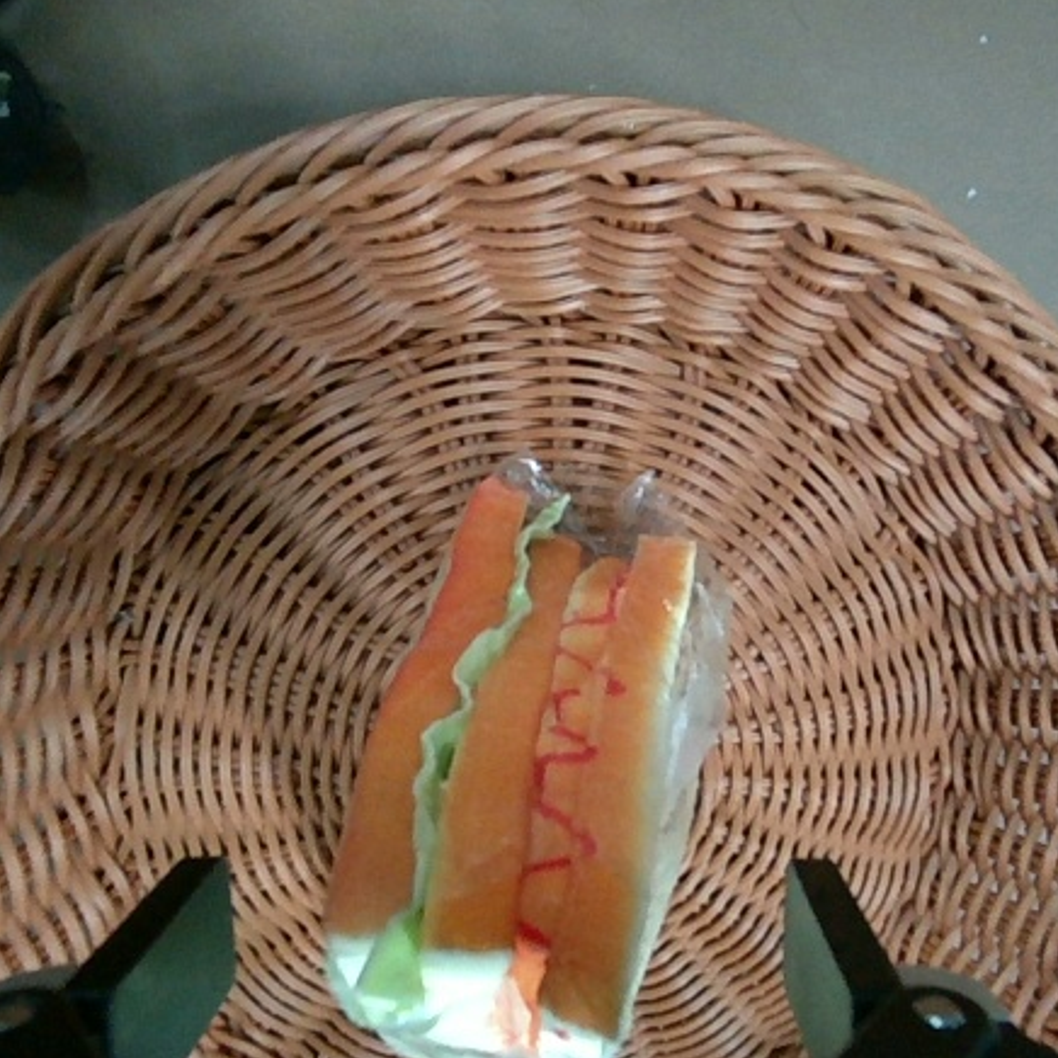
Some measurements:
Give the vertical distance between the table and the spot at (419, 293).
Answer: 0.023 m
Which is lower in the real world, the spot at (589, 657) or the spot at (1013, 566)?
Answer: The spot at (1013, 566)
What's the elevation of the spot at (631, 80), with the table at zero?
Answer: 0.000 m
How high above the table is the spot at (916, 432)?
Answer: 0.031 m
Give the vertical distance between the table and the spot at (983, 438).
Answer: 0.043 m
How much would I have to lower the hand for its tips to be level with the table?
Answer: 0.089 m
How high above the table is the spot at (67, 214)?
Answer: 0.000 m
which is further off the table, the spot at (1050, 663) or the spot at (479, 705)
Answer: The spot at (479, 705)
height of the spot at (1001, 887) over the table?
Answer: 0.032 m
